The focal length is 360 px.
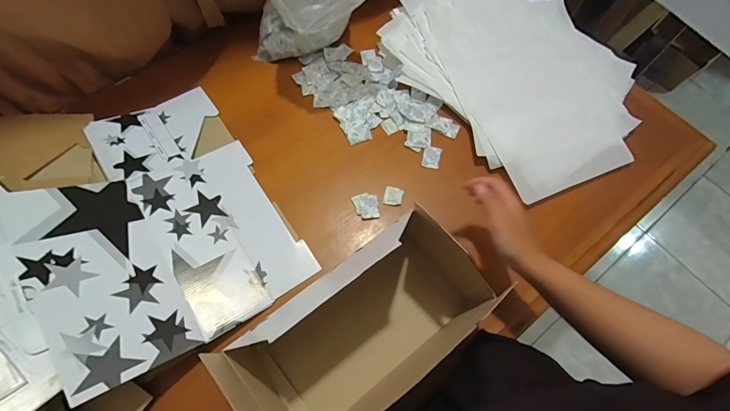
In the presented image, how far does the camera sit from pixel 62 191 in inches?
19.10

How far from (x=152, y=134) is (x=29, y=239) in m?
0.24

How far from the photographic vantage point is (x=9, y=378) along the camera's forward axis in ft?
1.17

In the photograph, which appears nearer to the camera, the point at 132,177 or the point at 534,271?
the point at 534,271

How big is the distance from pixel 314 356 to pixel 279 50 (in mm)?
531

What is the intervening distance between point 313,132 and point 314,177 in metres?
0.09

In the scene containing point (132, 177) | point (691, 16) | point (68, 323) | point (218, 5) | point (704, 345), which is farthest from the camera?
point (691, 16)

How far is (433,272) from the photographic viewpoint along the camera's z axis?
20.84 inches

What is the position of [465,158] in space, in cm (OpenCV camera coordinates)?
(17.2, -8.1, 61.0)

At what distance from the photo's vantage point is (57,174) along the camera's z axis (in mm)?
535

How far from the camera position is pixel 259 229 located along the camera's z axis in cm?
56.0

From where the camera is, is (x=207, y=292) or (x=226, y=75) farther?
(x=226, y=75)

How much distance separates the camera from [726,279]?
124.8 cm

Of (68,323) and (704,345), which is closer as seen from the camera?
(704,345)

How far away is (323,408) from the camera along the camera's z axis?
47.4cm

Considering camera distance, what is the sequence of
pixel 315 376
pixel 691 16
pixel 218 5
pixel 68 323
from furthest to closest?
pixel 691 16, pixel 218 5, pixel 315 376, pixel 68 323

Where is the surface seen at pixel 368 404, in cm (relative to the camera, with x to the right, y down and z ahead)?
(0.5, 26.6, 48.0)

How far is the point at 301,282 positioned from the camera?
0.54 metres

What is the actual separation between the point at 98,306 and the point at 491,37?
2.415 feet

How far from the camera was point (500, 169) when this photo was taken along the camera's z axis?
583mm

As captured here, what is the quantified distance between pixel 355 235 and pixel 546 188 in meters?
0.32

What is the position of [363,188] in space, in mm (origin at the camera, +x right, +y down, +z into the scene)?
(-3, -28, 593)

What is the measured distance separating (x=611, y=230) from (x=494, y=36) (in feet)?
1.29
